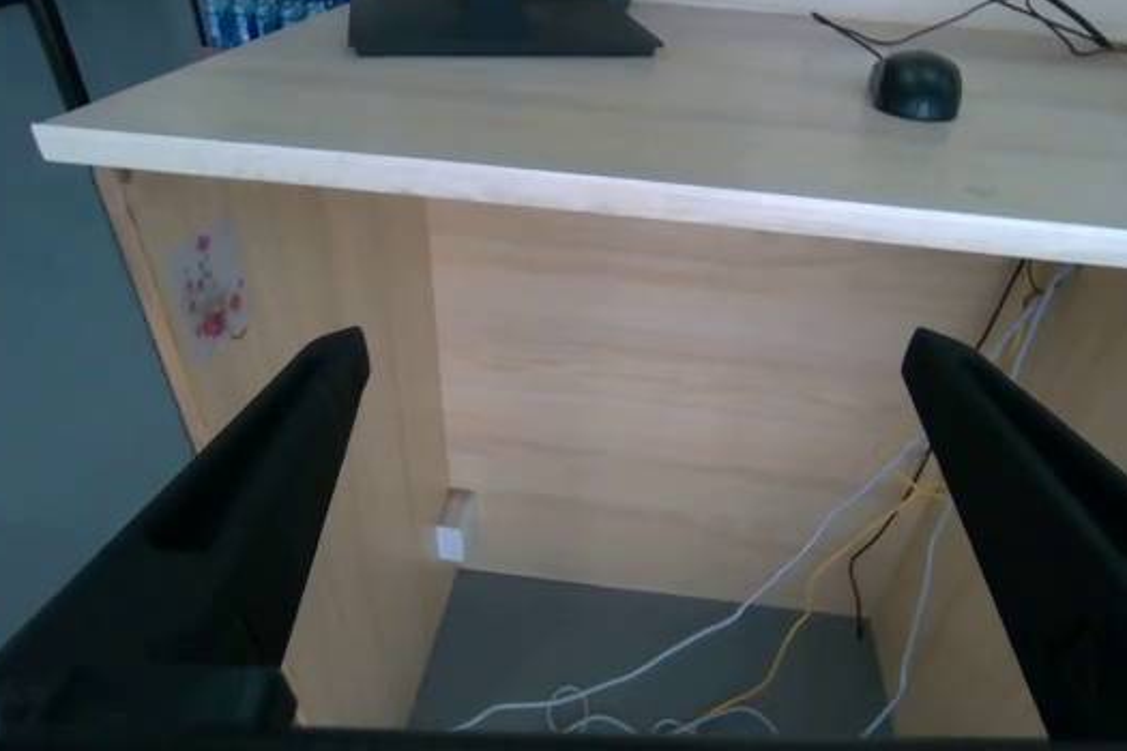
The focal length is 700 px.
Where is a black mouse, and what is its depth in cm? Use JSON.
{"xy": [917, 76], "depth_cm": 42.1}
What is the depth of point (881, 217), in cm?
32.2
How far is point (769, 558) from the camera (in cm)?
112.2
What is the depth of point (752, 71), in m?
0.49
